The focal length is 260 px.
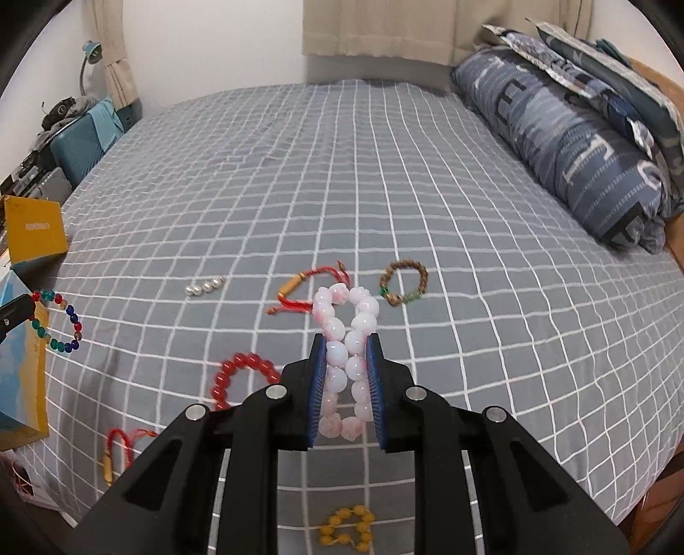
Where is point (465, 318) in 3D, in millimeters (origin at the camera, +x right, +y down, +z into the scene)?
(124, 42, 259)

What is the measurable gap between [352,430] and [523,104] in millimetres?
779

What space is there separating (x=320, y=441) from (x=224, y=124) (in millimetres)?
871

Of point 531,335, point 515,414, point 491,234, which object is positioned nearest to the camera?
point 515,414

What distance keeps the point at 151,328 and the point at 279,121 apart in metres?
0.67

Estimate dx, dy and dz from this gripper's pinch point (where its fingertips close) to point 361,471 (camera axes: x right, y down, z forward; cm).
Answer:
(0.9, 11.7, 3.9)

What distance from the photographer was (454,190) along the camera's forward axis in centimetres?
44.0

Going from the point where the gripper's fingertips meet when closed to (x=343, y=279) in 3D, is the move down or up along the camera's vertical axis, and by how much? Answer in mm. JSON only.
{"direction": "up", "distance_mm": 35}

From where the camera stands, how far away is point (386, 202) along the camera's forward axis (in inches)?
15.83

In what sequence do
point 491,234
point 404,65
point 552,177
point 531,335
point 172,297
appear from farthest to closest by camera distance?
point 404,65 → point 552,177 → point 491,234 → point 172,297 → point 531,335

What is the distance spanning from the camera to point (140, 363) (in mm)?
209

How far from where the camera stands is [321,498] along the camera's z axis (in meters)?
0.15

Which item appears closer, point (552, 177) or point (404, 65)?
point (552, 177)

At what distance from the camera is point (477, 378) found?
0.711ft

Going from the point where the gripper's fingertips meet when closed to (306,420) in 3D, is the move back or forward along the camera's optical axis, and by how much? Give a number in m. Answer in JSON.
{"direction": "back", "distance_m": 0.064}

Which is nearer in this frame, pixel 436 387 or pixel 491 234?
pixel 436 387

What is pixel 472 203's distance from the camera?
16.24 inches

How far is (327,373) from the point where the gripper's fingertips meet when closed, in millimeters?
22

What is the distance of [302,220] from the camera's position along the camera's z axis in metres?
0.36

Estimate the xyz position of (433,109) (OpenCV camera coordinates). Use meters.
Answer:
(0.280, -0.564, 0.711)

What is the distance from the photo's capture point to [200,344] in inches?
9.08

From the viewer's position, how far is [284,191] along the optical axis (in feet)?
1.37

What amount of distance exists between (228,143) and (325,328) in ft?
2.20

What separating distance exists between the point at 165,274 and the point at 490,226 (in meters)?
0.48

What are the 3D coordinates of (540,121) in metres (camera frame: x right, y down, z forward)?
(0.461, -0.379, 0.421)

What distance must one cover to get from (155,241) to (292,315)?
0.914 ft

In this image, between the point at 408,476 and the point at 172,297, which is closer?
the point at 408,476
